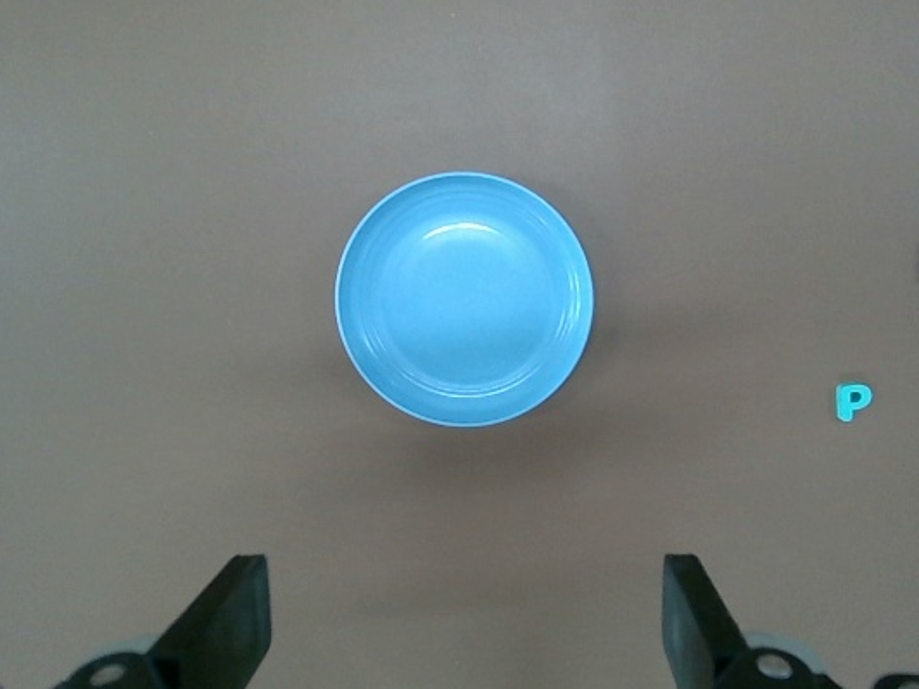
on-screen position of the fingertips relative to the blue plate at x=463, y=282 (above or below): below
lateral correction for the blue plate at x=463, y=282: left
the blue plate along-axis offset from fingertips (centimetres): 37
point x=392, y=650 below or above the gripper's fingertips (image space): below
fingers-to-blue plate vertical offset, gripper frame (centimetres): 6 up
